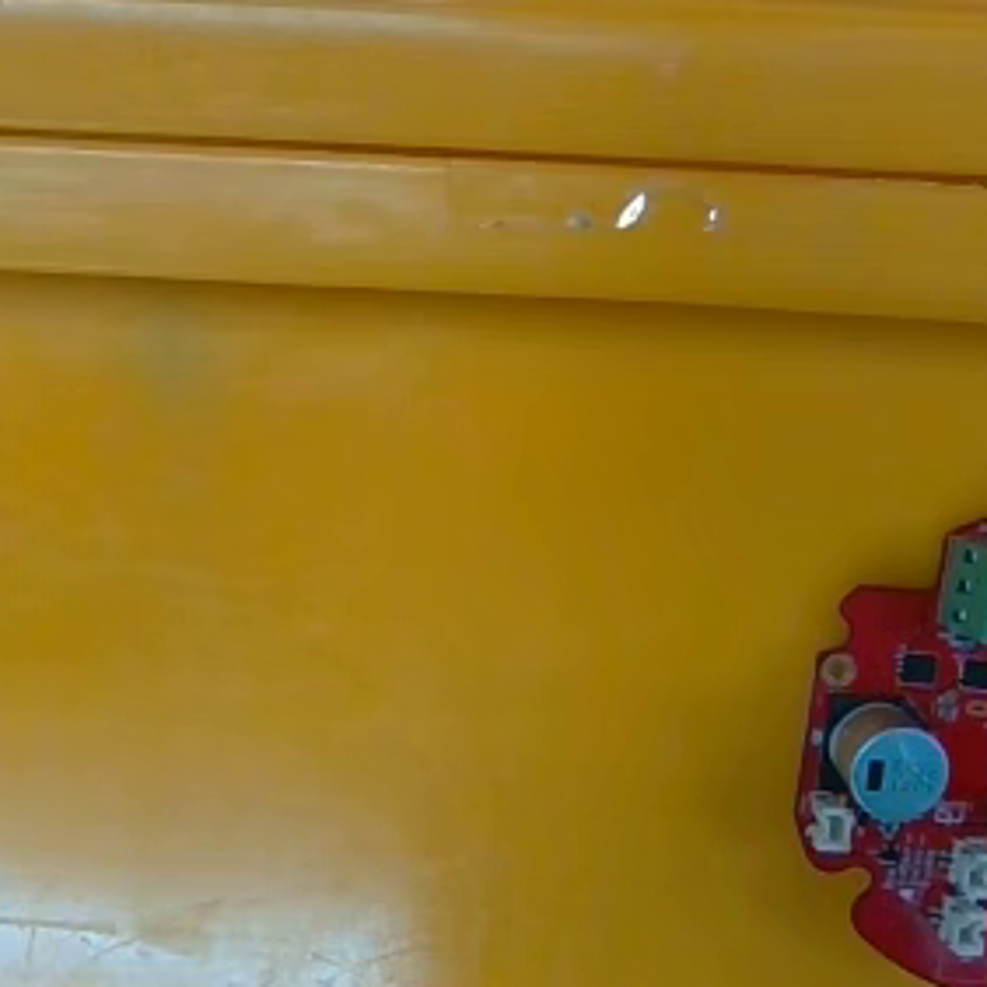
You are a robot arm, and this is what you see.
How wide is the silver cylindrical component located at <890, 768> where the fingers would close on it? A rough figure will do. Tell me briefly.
2 centimetres
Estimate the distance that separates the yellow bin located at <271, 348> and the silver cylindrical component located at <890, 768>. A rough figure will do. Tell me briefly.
Around 12 centimetres, point to point.
